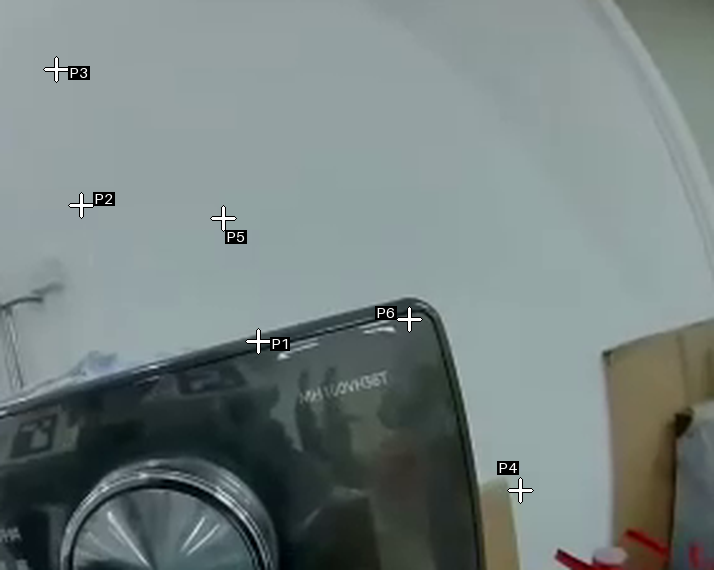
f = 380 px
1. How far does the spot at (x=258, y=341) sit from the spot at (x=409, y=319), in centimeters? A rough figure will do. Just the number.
5
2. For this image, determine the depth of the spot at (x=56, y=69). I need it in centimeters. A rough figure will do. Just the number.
88
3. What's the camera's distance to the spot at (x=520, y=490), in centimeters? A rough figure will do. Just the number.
89
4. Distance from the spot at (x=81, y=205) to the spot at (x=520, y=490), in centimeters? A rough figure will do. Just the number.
128
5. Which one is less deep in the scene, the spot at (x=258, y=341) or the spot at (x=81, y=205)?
spot at (x=258, y=341)
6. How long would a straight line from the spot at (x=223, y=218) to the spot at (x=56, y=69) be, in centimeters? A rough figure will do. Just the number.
73
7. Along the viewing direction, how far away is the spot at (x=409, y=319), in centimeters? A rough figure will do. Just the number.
13
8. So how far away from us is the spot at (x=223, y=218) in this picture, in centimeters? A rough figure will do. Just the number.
87
